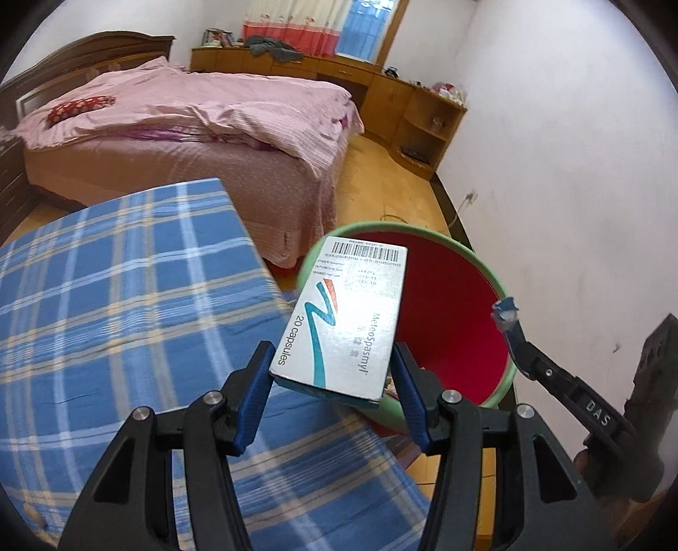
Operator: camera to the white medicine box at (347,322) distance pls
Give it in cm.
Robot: 11.7 cm, roughly.
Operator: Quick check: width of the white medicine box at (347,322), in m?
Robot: Around 0.048 m, I'd say.
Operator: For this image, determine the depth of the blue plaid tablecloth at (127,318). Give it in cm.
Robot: That's 16.4 cm.
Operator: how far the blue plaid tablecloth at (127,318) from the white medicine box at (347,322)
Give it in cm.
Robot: 18.5 cm
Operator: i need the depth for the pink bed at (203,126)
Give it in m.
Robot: Looks like 0.612 m.
